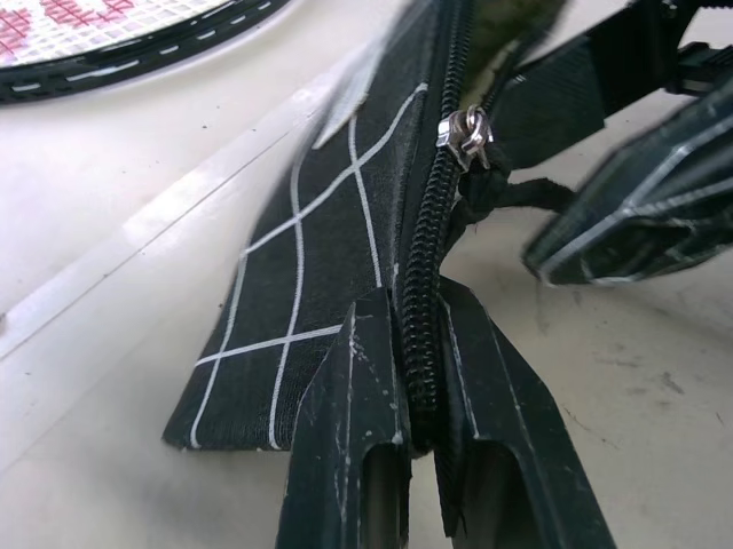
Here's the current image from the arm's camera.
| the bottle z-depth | No bottle in view |
| depth reading for the spot at (65, 361) | 16.5 cm |
| slider (x, y) | (464, 128) |
